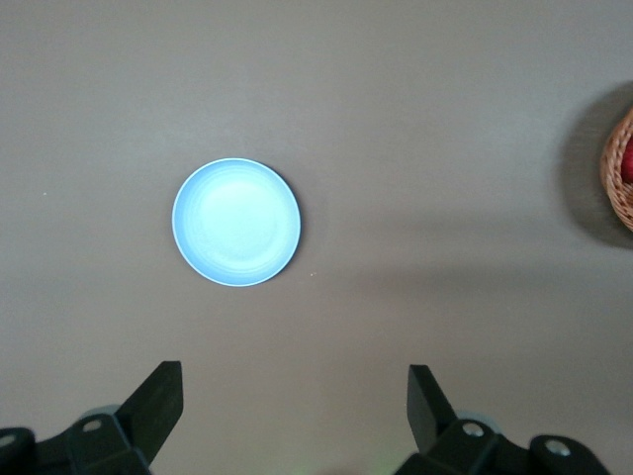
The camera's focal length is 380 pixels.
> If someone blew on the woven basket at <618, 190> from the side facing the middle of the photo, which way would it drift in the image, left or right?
right
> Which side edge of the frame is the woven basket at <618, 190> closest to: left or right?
right
